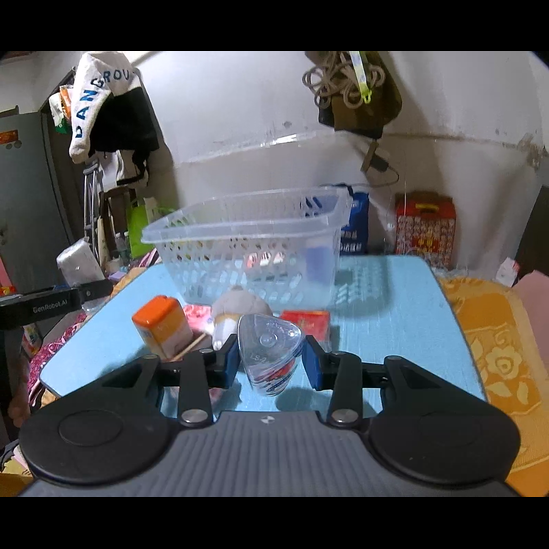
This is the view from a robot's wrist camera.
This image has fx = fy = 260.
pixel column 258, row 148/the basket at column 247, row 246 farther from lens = pixel column 258, row 148
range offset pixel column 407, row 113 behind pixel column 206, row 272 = 39 cm
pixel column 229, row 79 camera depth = 86 cm
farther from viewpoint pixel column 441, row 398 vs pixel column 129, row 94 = pixel column 129, row 94
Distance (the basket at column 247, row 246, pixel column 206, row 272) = 8 cm
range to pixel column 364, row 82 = 50 cm
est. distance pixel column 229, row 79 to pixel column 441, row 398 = 124 cm
